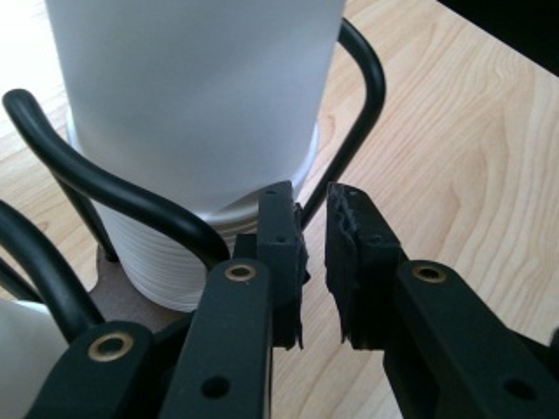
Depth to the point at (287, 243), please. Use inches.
The range from the camera to the point at (287, 243) is 2.9 inches.
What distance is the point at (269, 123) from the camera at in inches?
From the look of it, the point at (269, 123) is 3.3 inches from the camera.
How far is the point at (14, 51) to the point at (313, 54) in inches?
The Euclidean distance from the point at (14, 51) to the point at (313, 54) measures 10.4 inches.
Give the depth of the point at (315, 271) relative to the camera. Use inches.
The camera is separated from the point at (315, 271) by 8.5 inches.
